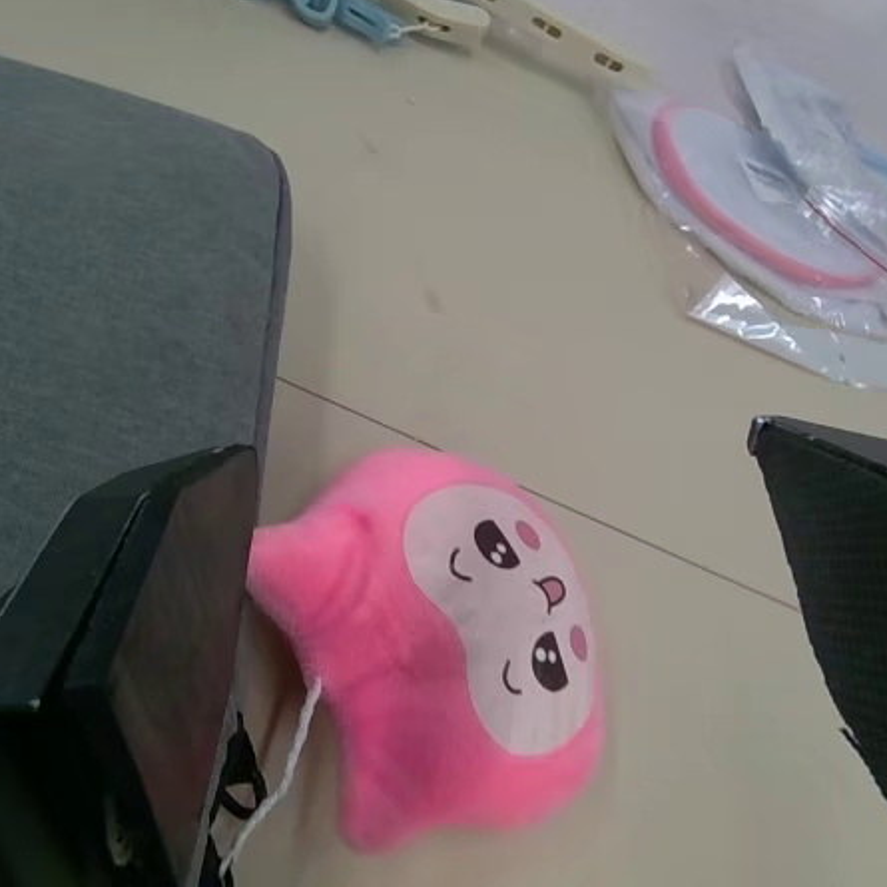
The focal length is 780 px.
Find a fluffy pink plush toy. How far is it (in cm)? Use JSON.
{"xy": [425, 596], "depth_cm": 18.3}
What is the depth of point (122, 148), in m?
0.250
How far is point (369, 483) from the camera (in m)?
0.203
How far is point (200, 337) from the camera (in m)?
0.213
